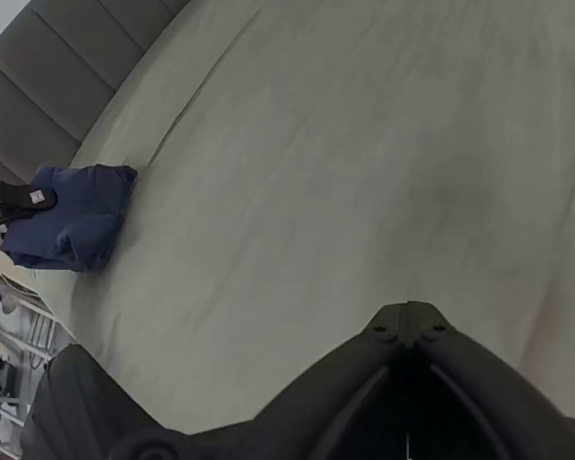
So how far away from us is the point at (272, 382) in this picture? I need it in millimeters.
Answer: 226
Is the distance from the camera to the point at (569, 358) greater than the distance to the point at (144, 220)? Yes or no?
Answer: no
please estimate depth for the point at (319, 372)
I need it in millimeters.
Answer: 83
